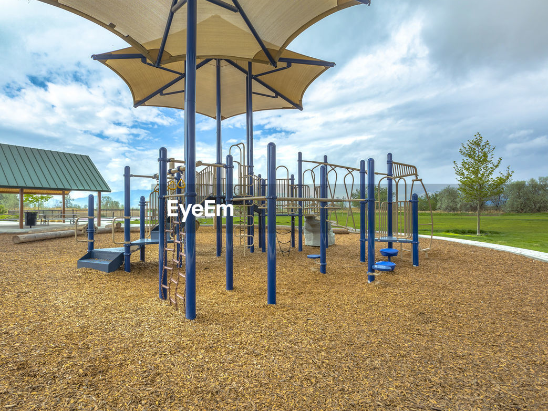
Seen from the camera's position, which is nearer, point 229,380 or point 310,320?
point 229,380

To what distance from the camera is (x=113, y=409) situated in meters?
1.87

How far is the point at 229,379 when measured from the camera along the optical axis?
2.26 m

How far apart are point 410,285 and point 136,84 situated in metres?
10.2

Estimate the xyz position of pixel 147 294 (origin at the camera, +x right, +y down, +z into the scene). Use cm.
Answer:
(-222, 154, 457)

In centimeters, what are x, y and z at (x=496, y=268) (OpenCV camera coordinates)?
(512, 147, 682)

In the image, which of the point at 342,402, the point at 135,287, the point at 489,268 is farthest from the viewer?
the point at 489,268

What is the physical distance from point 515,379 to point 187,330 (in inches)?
124

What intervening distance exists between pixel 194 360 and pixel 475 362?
2.64 meters

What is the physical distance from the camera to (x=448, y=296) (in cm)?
476

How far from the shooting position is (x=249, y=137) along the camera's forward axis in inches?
355

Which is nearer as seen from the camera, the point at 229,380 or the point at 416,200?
the point at 229,380

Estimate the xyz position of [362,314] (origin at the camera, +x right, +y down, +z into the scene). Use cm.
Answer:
(118, 148, 383)

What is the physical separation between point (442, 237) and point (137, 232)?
1500 centimetres

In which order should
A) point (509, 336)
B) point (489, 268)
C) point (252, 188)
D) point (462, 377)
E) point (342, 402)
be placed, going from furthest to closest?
point (252, 188)
point (489, 268)
point (509, 336)
point (462, 377)
point (342, 402)

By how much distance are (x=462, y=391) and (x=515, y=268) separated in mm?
6000

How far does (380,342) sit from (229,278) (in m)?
2.60

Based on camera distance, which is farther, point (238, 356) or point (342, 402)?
point (238, 356)

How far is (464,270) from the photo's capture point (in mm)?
6583

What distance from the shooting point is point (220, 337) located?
300 cm

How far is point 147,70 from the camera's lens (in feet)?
28.9

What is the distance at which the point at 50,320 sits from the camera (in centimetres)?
334

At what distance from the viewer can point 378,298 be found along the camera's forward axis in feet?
14.9
